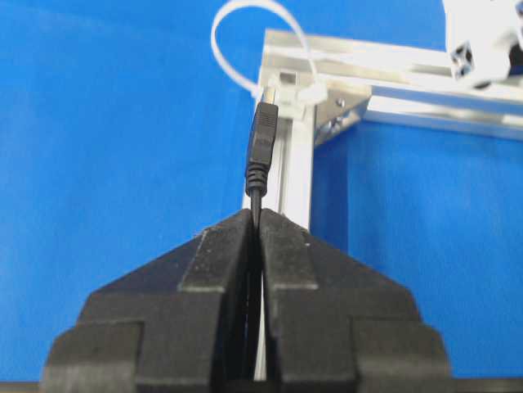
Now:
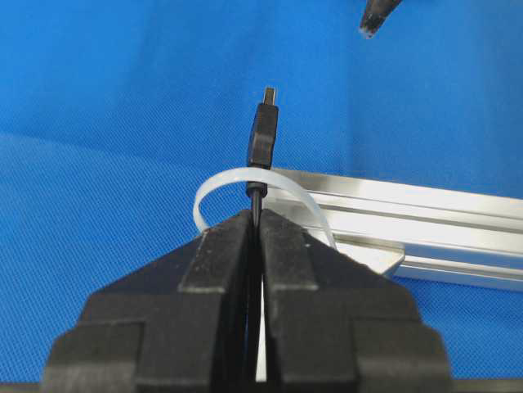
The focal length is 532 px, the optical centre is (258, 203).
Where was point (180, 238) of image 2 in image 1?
[195, 93]
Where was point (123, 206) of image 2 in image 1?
[149, 70]
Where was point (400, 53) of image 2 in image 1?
out of view
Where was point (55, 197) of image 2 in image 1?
[94, 63]
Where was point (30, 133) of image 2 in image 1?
[69, 16]
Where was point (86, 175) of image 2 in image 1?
[117, 47]
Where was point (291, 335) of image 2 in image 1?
on the gripper
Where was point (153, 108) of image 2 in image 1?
out of view
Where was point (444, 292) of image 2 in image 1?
[403, 133]
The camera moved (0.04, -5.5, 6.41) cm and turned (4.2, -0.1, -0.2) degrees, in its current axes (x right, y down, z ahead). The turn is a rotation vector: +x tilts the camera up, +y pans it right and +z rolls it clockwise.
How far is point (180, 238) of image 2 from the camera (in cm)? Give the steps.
Same point in image 1: (195, 93)
Lens distortion: small
Without the rotation = (195, 93) rotated by (-4.2, 0.1, 0.2) degrees = (197, 133)
Shift in y = 133 - 238 = -105 px
Pixels from centre = 133 - 203 = -70 px
Depth = (focal length * move down - pixels from centre * move ahead) / shift = (532 * (-5.5) - (-70) * 6.41) / (-105) = (-2926 - (-448.7)) / (-105) = -2477.3 / (-105) = 23.6 cm
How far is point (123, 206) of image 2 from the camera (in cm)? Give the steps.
Same point in image 1: (149, 70)
Lens distortion: small
Without the rotation = (149, 70) rotated by (-4.2, 0.1, 0.2) degrees = (152, 110)
Shift in y = 110 - 206 = -96 px
Pixels from centre = 110 - 203 = -93 px
Depth = (focal length * move down - pixels from centre * move ahead) / shift = (532 * (-5.5) - (-93) * 6.41) / (-96) = (-2926 - (-596.13)) / (-96) = -2329.87 / (-96) = 24.3 cm
